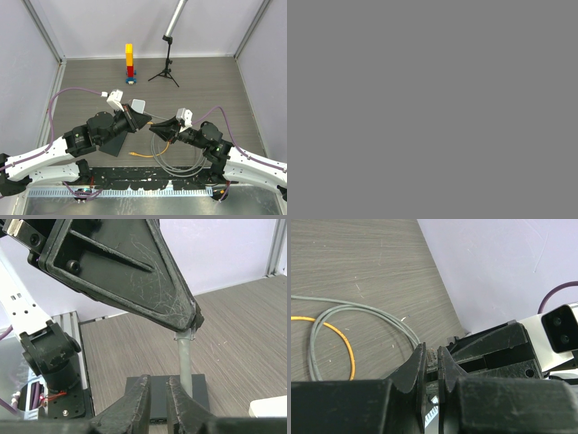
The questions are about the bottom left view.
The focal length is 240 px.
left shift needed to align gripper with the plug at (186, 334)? no
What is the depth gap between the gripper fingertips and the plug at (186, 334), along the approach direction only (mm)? I'd say 7mm.
